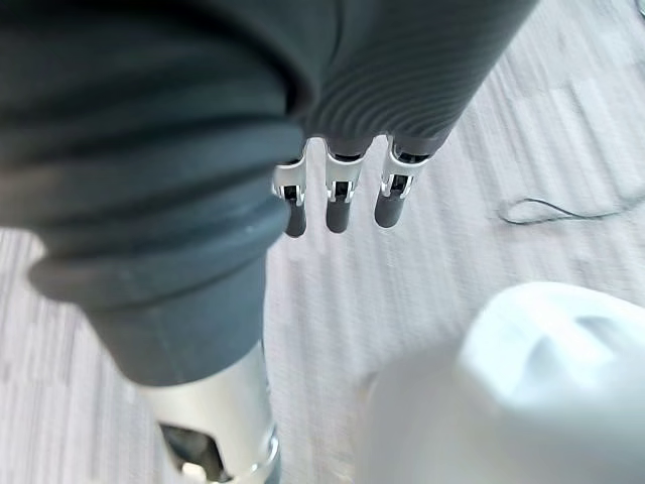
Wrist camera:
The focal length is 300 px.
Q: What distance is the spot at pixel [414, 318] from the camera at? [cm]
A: about 53.9 cm
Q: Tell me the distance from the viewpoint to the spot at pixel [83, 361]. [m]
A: about 0.818 m
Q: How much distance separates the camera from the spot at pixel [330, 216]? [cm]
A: about 17.9 cm
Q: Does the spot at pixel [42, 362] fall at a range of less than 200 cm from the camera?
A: yes
